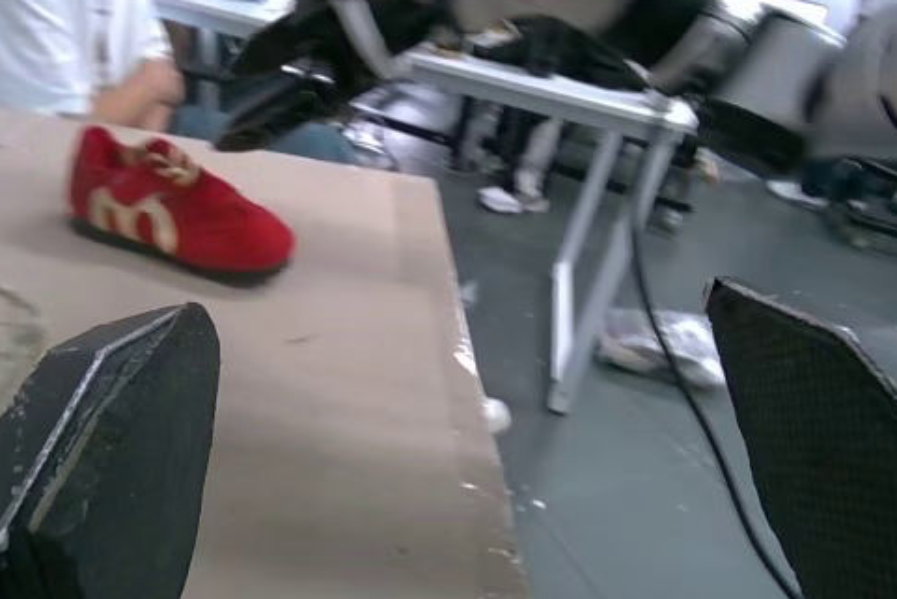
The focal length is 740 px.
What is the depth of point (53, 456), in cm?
6.1
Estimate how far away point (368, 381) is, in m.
0.410
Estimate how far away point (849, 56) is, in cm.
32.7
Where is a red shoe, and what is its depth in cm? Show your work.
Location: (142, 198)
Edge pixels: (74, 170), (293, 245)
Apparent span = √((293 − 74)² + (245 − 170)²) = 231 px
True span ≈ 14.9 cm
Depth = focal length × true span / apparent span = 740 × 14.9 / 231 = 47.7 cm
